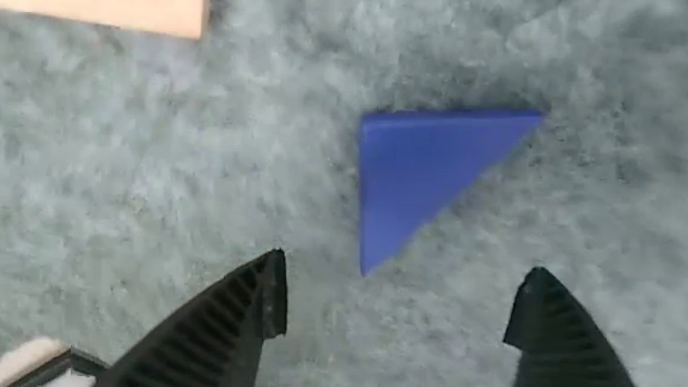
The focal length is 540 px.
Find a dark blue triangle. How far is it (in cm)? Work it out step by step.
Position in the image: (427, 173)
Edge pixels: (379, 111), (454, 196)
Apparent span = sqrt((454 - 379)^2 + (196 - 111)^2) = 113 px
Physical span: about 3.2 cm
Distance = focal length * physical span / apparent span = 540 * 3.2 / 113 = 15.3 cm
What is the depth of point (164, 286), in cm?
17.5
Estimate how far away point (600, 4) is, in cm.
13.9
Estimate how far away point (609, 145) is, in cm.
15.5
